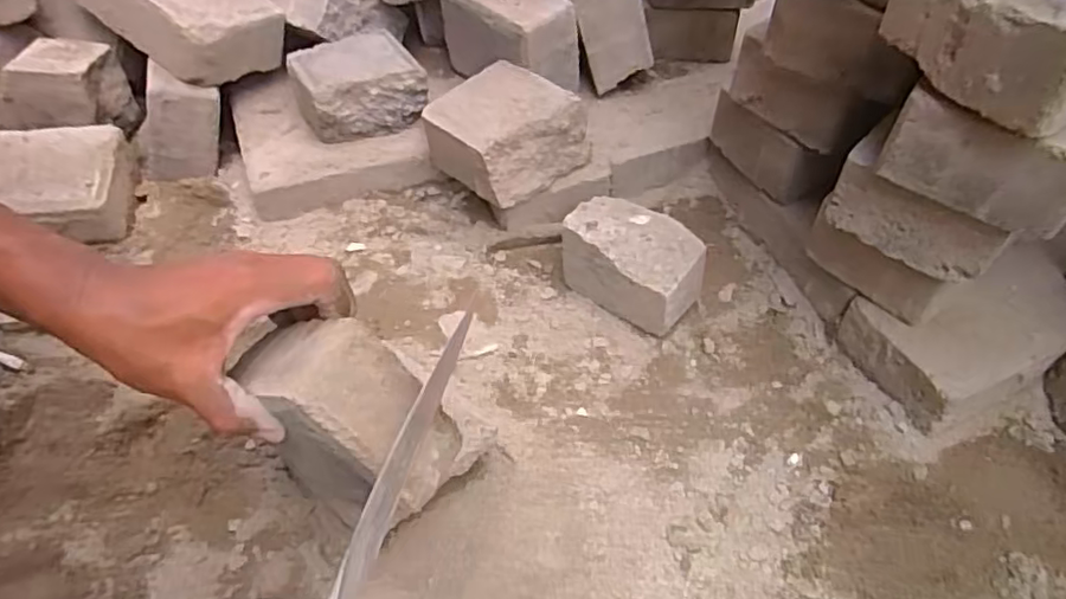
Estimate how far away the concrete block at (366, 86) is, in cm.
67.8
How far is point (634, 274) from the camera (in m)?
0.562
